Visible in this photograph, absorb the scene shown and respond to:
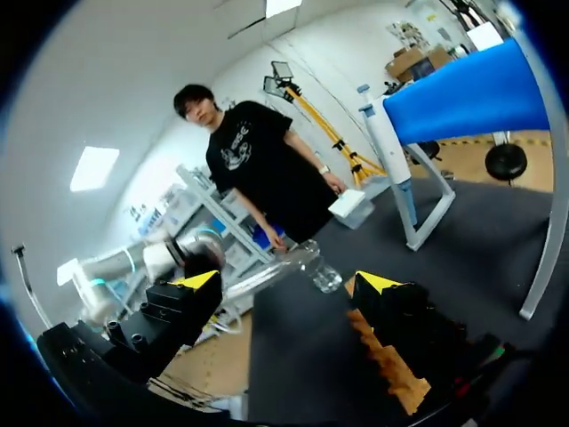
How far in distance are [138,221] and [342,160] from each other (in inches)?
124.06

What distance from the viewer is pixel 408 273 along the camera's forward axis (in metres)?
0.281

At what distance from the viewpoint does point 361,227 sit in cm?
53.1

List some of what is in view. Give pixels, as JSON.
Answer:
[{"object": "small glass beaker", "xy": [326, 278]}, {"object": "tube", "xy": [276, 268]}]

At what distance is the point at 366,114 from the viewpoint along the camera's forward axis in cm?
21.3

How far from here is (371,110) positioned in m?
0.205

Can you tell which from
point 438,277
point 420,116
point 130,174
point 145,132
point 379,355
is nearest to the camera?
point 420,116

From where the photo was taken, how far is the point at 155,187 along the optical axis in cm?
217.8

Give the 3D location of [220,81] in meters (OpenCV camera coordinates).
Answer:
(-0.942, -1.743, 2.036)

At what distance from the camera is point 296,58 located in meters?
2.072

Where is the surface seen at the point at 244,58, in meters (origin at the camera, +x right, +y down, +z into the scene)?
(-0.635, -2.142, 2.003)

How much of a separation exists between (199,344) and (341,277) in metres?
3.002

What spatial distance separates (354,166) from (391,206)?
1.347 metres

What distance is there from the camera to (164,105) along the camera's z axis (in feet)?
5.500

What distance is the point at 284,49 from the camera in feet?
6.660

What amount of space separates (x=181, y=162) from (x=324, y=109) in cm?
203.5

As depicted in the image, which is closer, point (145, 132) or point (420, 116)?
point (420, 116)

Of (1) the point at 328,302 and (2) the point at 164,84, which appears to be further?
(2) the point at 164,84
